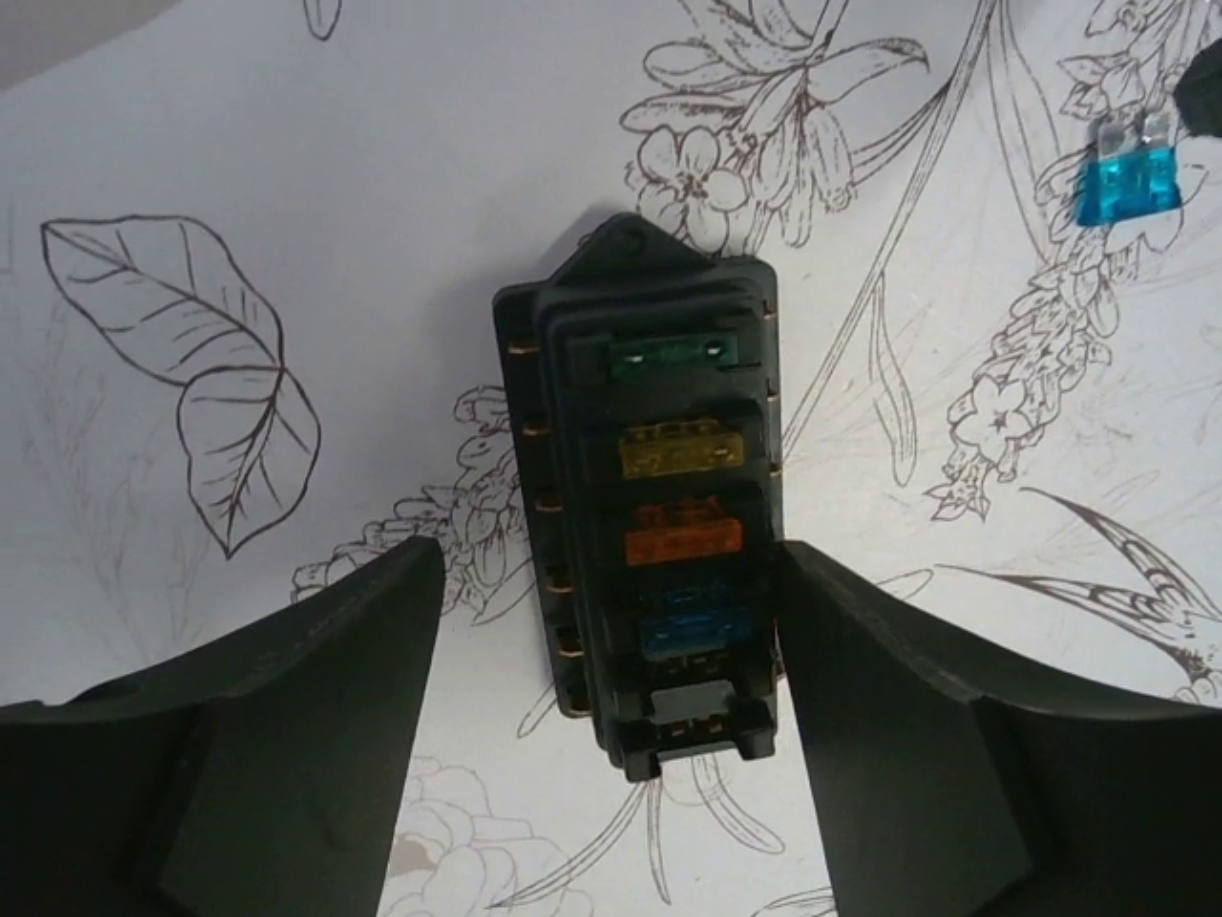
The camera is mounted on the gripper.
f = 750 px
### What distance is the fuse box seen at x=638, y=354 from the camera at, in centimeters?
11.5 cm

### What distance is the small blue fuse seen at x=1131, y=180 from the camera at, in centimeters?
14.5 cm

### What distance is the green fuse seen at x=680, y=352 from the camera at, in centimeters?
11.7 cm

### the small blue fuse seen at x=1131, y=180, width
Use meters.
0.017 m

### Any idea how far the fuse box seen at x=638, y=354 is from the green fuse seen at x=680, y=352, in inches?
0.3 in

